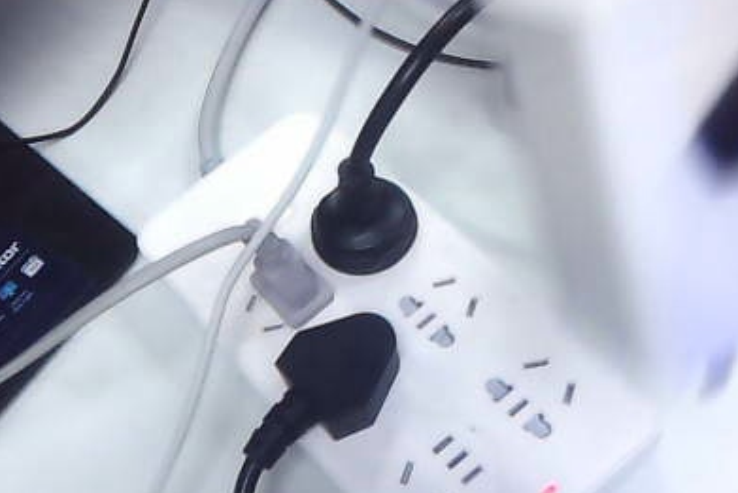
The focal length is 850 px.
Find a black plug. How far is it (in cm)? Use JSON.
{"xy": [336, 367], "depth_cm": 26.9}
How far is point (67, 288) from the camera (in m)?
0.351
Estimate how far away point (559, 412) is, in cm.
26.4
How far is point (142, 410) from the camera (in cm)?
32.7
